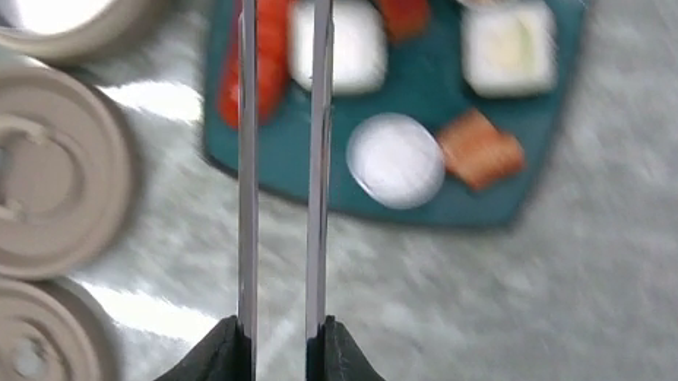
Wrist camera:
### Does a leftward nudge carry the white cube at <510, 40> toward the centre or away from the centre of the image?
toward the centre

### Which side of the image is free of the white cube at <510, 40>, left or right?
left

